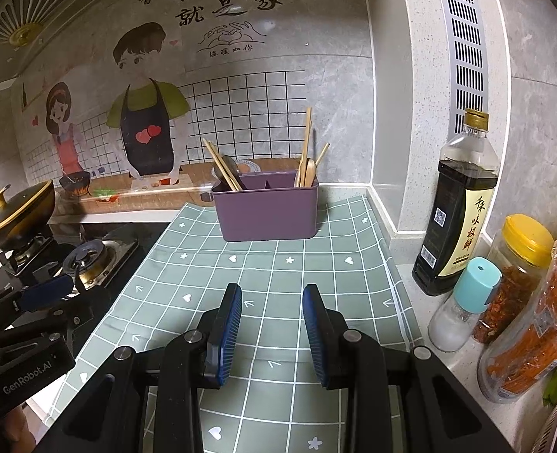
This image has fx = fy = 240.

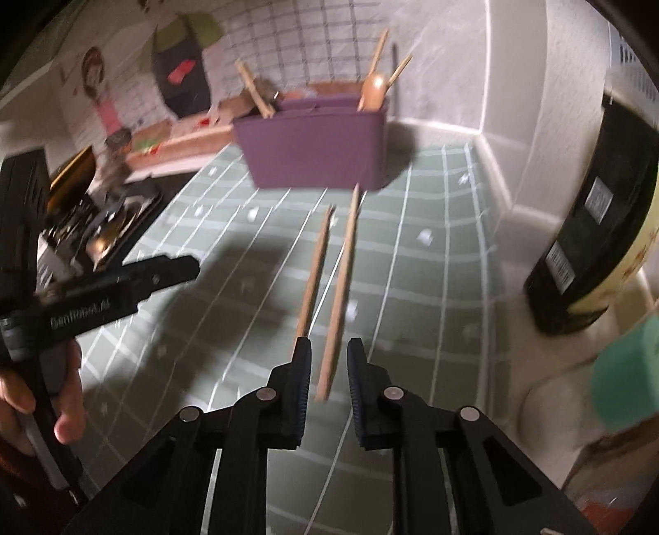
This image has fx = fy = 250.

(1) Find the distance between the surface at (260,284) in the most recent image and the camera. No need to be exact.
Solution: Looks like 23 cm.
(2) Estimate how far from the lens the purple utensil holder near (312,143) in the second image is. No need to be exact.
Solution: It's about 25 cm away.
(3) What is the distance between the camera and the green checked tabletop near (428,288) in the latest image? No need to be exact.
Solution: 20 cm from the camera.
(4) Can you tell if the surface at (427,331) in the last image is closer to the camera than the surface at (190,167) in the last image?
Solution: Yep
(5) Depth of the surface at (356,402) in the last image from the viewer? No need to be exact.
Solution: The depth is 8 cm.
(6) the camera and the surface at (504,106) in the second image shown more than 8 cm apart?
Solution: Yep
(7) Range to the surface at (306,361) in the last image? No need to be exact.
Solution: Estimated at 10 cm.
